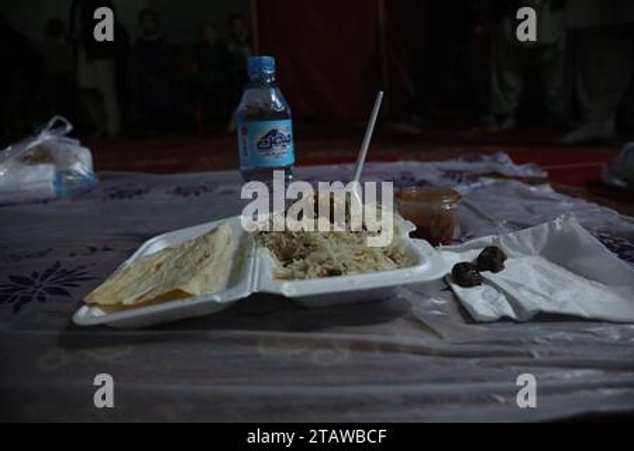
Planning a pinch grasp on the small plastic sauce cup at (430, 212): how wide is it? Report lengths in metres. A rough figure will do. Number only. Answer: 0.07
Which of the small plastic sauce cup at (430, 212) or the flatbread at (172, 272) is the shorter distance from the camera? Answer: flatbread
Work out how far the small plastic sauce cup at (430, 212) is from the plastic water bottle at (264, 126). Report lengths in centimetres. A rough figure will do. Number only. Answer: 28
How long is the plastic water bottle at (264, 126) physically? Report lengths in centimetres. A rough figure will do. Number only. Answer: 18
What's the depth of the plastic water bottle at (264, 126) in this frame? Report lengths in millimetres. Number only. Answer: 995
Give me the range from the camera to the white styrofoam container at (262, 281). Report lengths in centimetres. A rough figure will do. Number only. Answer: 69
